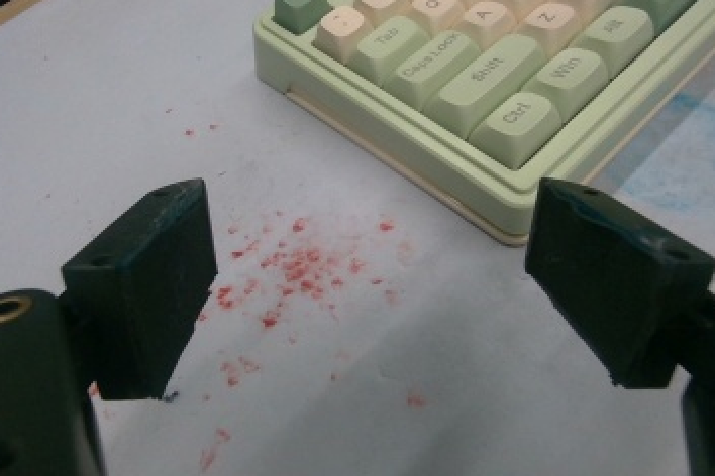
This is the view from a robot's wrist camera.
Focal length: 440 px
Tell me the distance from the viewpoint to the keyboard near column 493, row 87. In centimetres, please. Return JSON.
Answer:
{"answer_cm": 13}
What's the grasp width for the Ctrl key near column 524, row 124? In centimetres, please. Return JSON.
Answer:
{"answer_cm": 2}
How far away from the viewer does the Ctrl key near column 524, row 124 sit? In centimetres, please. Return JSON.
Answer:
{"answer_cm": 12}
